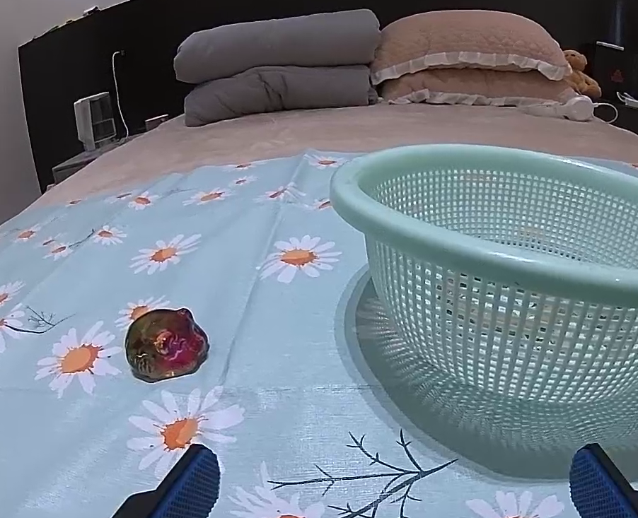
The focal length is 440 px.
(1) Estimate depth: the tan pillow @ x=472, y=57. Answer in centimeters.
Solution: Roughly 121.2 centimeters.
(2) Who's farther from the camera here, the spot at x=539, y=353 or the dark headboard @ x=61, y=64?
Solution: The dark headboard @ x=61, y=64, I'd say.
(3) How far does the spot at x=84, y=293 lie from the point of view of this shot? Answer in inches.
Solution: Approximately 11.8 inches.
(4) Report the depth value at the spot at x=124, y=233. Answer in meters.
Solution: Roughly 0.413 meters from the viewpoint.
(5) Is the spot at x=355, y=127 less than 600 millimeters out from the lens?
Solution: No.
